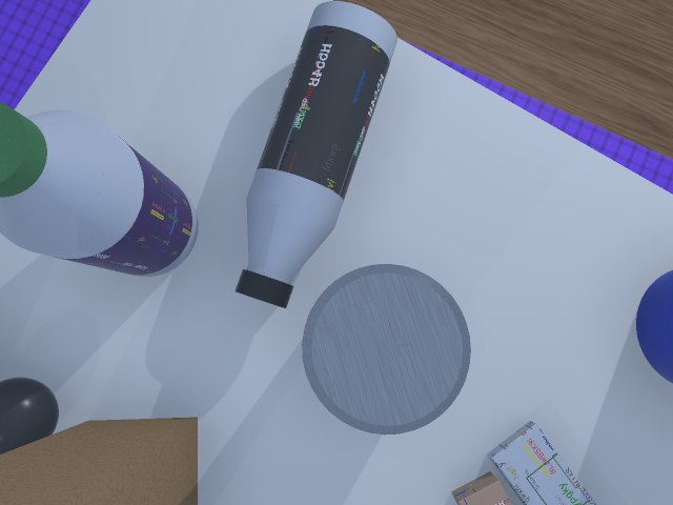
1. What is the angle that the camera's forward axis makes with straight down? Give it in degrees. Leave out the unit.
7
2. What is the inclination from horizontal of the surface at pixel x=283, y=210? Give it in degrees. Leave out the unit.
21
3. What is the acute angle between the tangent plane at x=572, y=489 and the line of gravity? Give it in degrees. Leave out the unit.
90
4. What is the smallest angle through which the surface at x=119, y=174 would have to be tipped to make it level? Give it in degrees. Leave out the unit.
62
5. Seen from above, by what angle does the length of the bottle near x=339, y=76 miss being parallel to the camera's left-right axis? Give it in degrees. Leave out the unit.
72
